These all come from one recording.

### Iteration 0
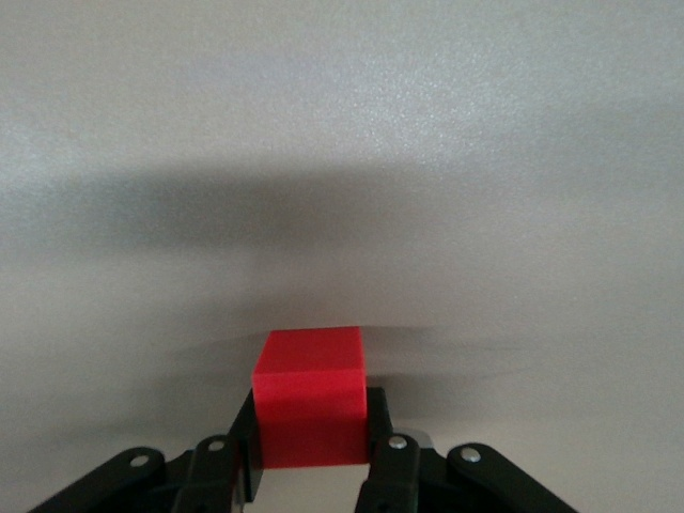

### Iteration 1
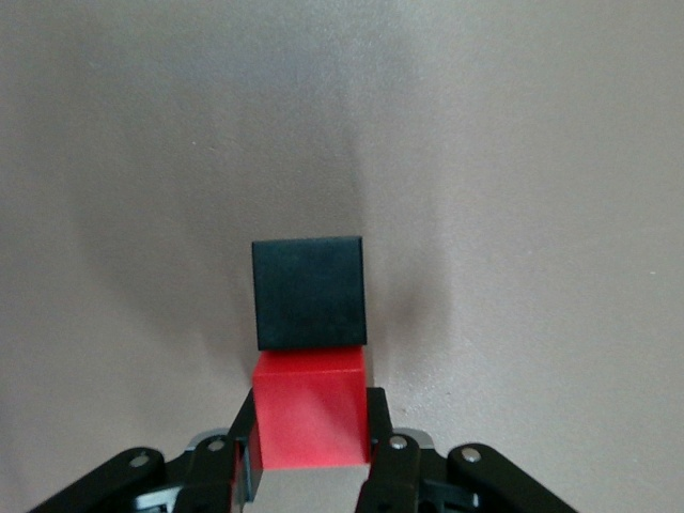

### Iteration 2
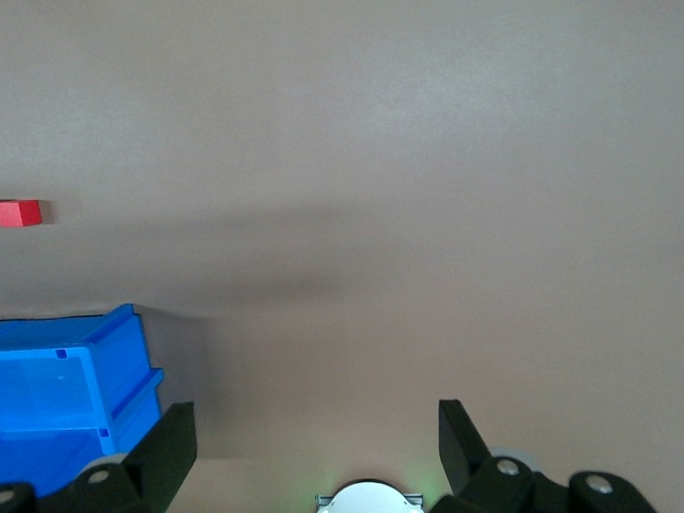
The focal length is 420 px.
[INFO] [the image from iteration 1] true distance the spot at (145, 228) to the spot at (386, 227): 3.6 inches
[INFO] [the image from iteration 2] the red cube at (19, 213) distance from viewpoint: 22.7 inches
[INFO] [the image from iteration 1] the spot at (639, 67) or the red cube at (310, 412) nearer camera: The red cube at (310, 412)
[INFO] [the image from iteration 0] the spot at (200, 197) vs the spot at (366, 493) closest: The spot at (366, 493)
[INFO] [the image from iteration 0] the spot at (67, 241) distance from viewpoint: 5.7 inches
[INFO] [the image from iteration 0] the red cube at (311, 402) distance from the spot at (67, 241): 4.1 inches
